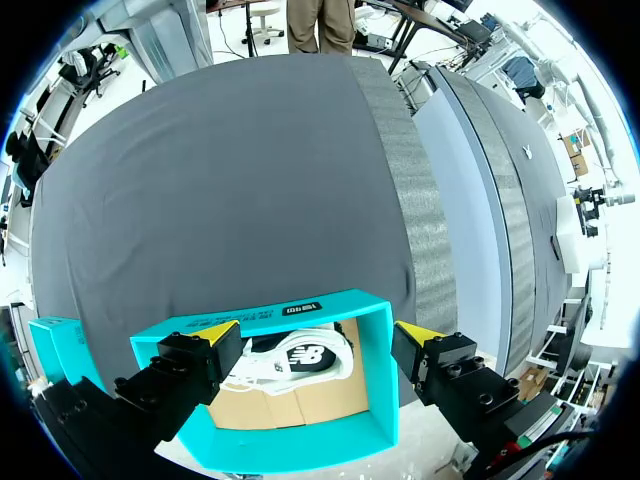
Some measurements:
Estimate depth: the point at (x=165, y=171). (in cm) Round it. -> about 35cm
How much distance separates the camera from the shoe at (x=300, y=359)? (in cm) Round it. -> about 30cm
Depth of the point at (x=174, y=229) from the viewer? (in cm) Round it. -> about 34cm
